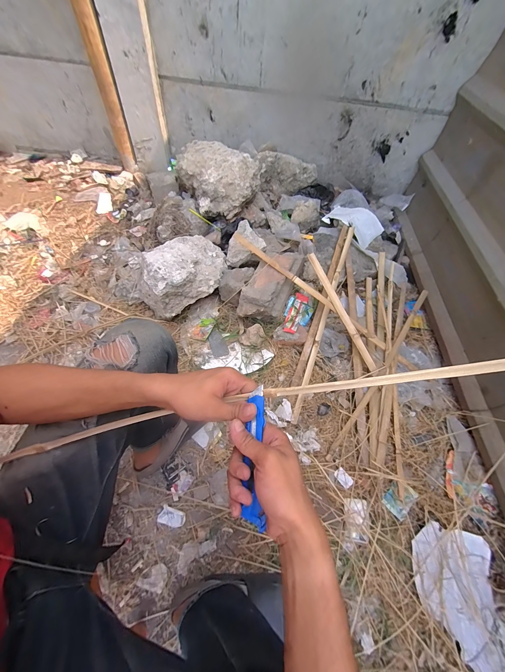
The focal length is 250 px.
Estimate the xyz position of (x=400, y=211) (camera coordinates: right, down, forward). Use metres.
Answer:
(0.764, -0.644, 1.317)

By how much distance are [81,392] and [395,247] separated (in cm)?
139.3

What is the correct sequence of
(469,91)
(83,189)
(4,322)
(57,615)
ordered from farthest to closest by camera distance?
(83,189), (469,91), (4,322), (57,615)

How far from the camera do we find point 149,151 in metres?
1.328

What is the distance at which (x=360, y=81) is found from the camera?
1.055 metres

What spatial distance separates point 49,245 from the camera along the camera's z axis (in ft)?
3.557

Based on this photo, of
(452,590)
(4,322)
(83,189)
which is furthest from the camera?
(83,189)

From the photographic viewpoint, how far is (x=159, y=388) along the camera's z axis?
31.2cm

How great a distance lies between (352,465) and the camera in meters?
0.758

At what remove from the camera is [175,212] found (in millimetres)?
1115

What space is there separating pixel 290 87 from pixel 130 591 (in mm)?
1818

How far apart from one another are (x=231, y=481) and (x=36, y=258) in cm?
124.7

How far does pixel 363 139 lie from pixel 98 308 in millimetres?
1431

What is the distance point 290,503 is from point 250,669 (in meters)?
0.261

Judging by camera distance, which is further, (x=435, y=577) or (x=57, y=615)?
(x=435, y=577)

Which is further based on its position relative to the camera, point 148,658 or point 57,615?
point 57,615

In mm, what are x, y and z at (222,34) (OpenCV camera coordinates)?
(-117, -1188, 1002)

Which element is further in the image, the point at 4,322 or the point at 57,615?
the point at 4,322

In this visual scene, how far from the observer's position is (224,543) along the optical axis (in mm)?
663

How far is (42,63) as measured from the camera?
1085 mm

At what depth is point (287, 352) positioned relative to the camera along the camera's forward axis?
959 mm

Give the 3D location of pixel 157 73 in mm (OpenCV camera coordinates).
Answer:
(-418, -1153, 1116)

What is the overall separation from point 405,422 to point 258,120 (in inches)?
57.12
